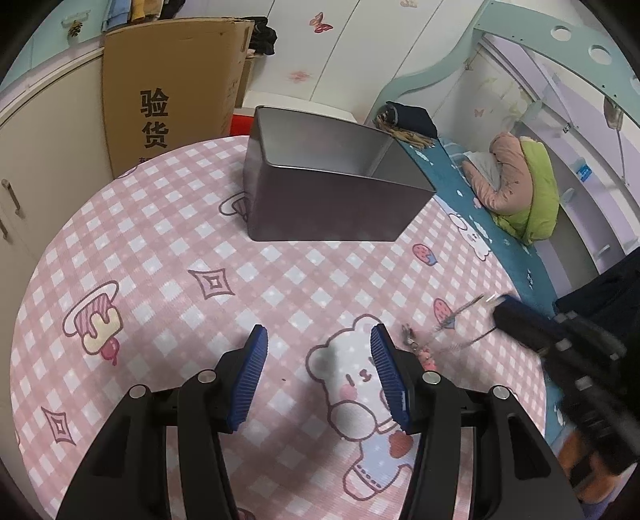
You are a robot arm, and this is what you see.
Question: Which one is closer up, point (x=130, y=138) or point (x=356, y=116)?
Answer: Point (x=130, y=138).

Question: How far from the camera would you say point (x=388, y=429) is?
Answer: ~136 mm.

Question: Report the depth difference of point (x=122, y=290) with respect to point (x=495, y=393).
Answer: ~63 mm.

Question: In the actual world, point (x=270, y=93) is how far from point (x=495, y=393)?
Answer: ~1548 mm.

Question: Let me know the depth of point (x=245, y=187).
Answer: ~197 mm.

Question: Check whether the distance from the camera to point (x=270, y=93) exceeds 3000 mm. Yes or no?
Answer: No.

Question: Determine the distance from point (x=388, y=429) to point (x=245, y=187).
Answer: ~217 mm.

